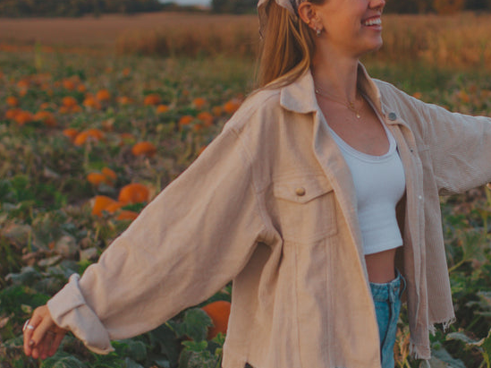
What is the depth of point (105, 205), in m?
5.754
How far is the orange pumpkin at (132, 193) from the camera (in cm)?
598.0
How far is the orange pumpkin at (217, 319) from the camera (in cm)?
402.3
